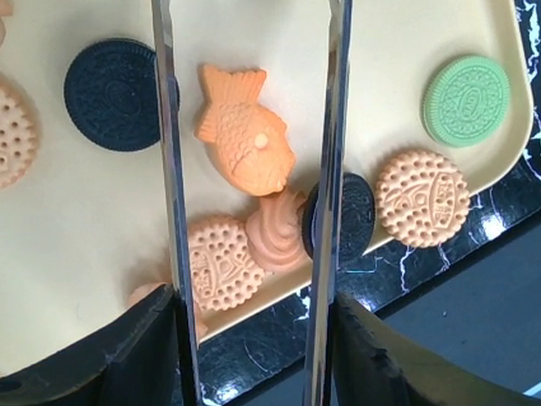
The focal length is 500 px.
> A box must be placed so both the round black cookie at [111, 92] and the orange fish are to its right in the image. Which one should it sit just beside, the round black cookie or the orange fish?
The round black cookie.
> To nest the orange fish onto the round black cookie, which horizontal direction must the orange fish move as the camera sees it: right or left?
Left.
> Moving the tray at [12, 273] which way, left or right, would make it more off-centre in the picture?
Left.
